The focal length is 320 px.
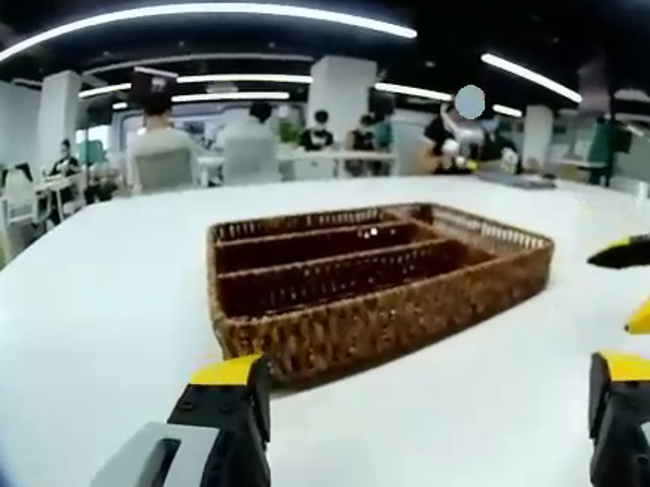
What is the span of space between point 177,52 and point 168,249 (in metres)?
4.406

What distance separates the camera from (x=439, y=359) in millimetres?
205

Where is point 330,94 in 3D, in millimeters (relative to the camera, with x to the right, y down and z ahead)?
(-6, -1985, 3954)

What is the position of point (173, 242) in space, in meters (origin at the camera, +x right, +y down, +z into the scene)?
(-0.253, 0.001, 0.477)

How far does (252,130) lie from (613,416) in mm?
2354

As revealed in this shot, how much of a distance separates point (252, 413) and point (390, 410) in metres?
0.107

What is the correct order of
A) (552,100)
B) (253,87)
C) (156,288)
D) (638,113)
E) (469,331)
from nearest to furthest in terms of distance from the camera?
(469,331) < (156,288) < (638,113) < (552,100) < (253,87)

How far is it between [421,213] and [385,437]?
391 millimetres

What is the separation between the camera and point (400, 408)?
0.544ft

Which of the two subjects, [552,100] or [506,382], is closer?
[506,382]

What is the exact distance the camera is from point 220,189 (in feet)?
3.131

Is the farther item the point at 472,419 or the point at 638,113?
the point at 638,113

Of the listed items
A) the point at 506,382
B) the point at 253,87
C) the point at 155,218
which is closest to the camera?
the point at 506,382

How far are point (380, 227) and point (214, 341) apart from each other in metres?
0.234

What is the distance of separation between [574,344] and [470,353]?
92 millimetres

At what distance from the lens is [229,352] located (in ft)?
0.592

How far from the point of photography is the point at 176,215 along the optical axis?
65.2 centimetres

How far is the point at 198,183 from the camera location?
6.503ft

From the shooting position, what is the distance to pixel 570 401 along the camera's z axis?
136mm

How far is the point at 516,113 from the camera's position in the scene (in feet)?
11.710

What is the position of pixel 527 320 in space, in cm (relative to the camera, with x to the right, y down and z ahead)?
(17.4, 7.3, 23.2)

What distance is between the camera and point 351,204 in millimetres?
718
